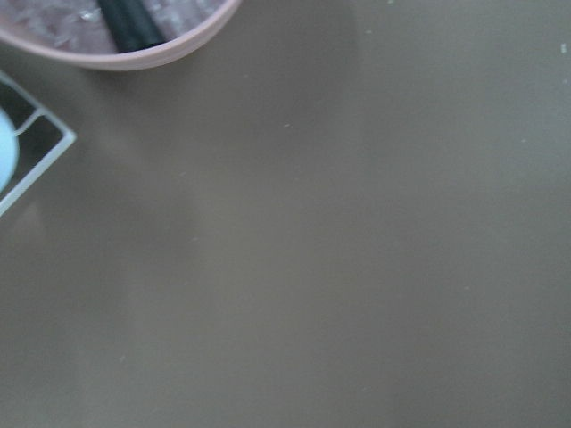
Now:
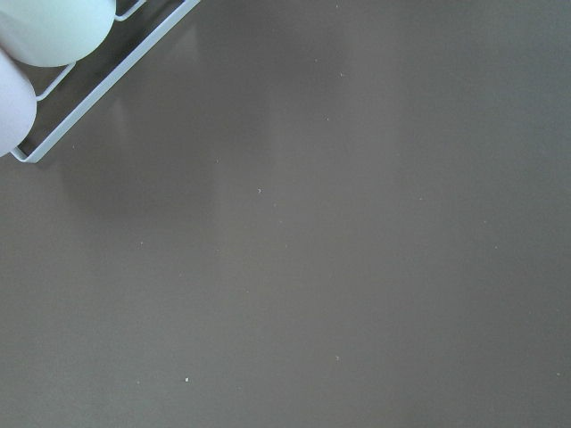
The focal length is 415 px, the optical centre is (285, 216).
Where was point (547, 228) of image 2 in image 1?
[390, 381]
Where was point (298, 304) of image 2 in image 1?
out of view
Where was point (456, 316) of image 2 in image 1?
out of view
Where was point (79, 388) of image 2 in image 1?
out of view
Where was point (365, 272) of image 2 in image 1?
out of view
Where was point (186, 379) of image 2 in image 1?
out of view
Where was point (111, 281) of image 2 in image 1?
out of view
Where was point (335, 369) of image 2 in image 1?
out of view
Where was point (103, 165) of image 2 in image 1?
out of view
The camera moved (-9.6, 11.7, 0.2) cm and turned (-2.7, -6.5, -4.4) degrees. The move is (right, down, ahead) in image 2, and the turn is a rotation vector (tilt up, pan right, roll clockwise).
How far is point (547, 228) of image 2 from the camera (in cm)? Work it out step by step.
Match in image 1: (390, 381)
Lens distortion: small
Without the rotation = (390, 381) rotated by (2.7, 6.5, 4.4) degrees = (427, 373)
Disparity in y = 373 - 228 = 145 px
Pixels from centre = 373 - 216 = 157 px
Depth = (focal length * move down - pixels from centre * move ahead) / disparity = (415 * 11.7 - 157 * 0.2) / 145 = (4855.5 - 31.4) / 145 = 4824.1 / 145 = 33.3 cm
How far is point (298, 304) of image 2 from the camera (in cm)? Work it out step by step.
Match in image 1: out of view, so can't triangulate
Depth by eye ~ 33.5 cm
